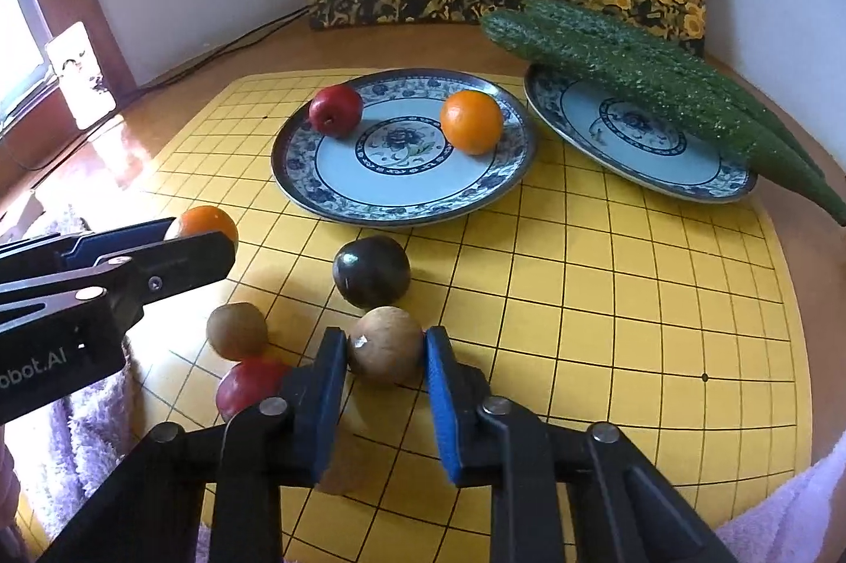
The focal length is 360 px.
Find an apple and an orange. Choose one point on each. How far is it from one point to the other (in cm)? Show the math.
Apple: at (335, 110), depth ~ 19.7 cm
Orange: at (473, 123), depth ~ 17.0 cm
Difference in the image plane ~ 7.4 cm
Depth difference = 19.7 - 17.0 = 2.7 cm
Straight-line distance = sqrt(difference in the image plane**2 + depth difference**2) = sqrt(7.4**2 + 2.7**2) = 7.9 cm
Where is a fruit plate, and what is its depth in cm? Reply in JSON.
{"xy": [394, 171], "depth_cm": 18.9}
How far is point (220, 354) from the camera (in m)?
0.123
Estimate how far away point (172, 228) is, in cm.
13.0
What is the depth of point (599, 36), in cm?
20.1
